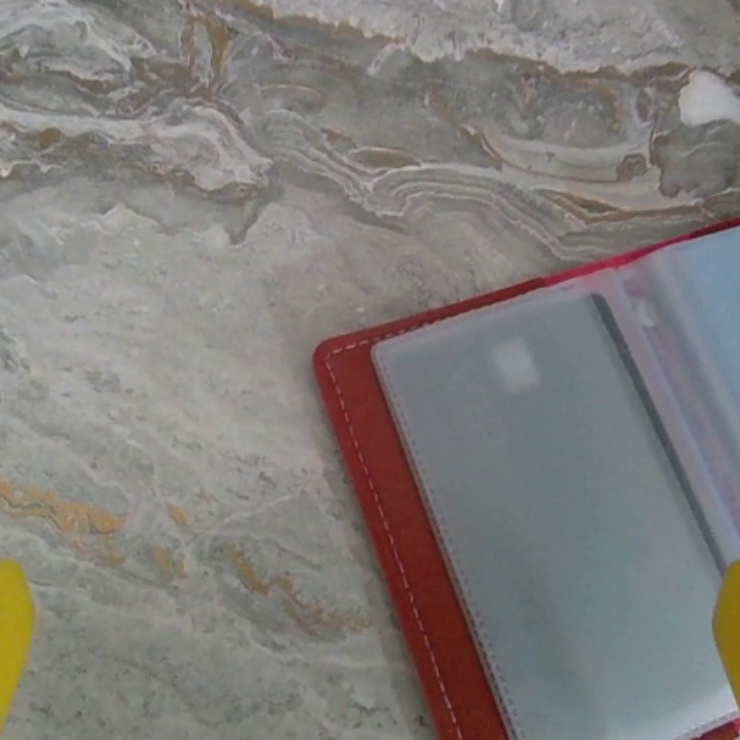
how much to nudge the hand left or right for the card holder seen at (583, 500)
Answer in centimeters. Round it. Use a full sentence.
Answer:
The off-center distance of the card holder seen at (583, 500) from the gripper centerline is 5 centimeters to the right.
How much approach distance remains between the fingertips and the card holder seen at (583, 500)? Answer in centimeters. Round it. Use a full sentence.
Answer:
For the fingertips to be even with the card holder seen at (583, 500), the arm must advance 5 centimeters.
